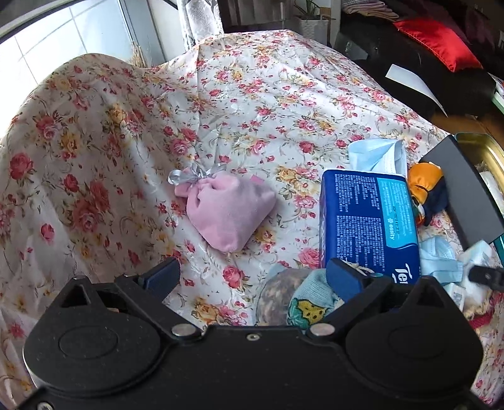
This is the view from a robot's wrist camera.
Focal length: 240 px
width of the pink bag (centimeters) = 8
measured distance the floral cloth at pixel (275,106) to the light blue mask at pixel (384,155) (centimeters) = 20
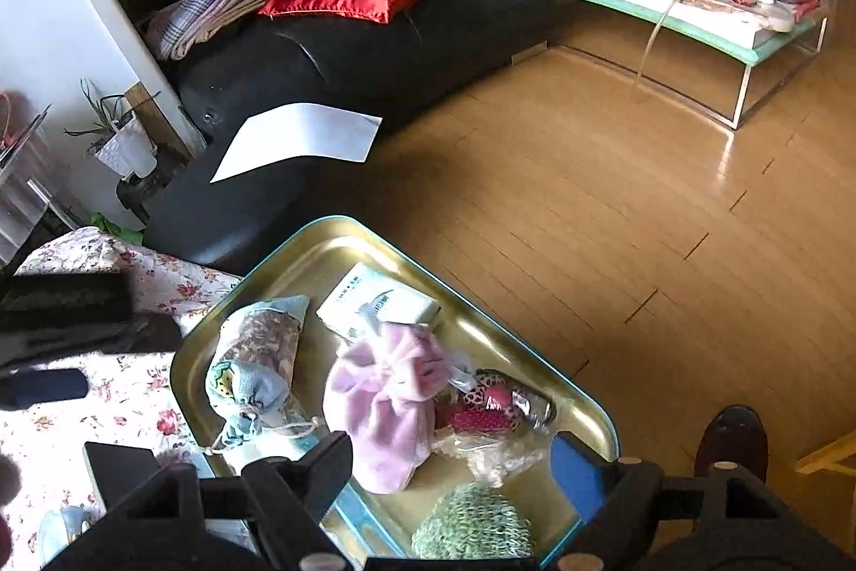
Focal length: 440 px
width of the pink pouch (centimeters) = 6
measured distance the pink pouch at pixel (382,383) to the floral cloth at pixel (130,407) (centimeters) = 25
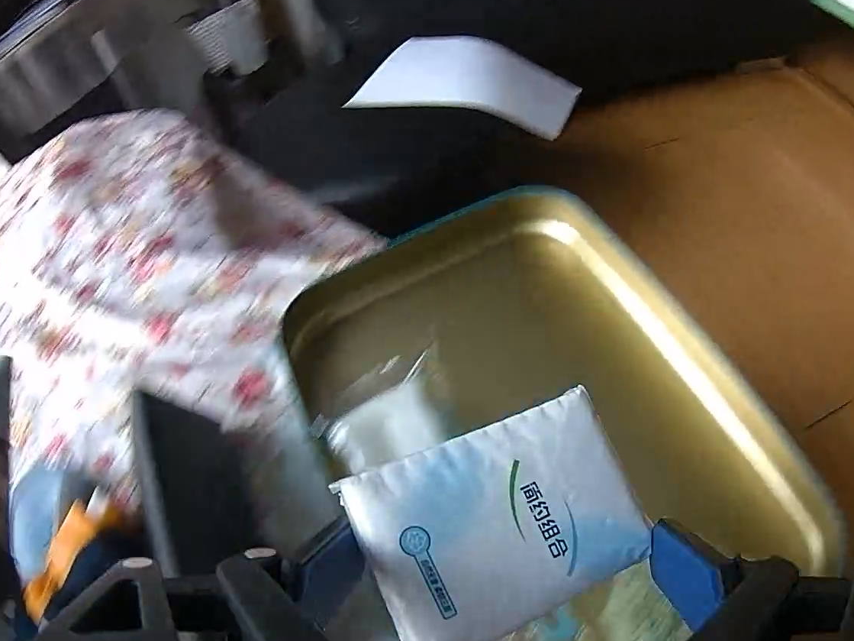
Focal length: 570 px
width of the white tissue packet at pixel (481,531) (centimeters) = 5
